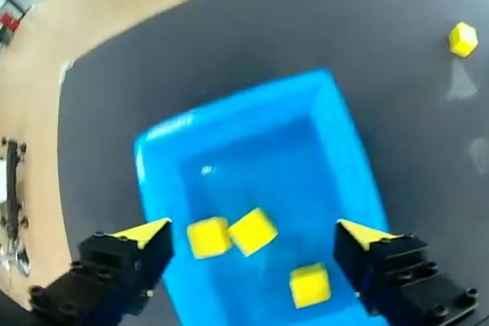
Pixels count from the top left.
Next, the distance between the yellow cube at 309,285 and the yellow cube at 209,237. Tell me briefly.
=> ~9.7 cm
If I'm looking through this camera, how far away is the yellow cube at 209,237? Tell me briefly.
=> The depth is 19.5 cm.
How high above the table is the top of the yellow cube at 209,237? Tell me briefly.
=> Its top is 3.5 cm up.
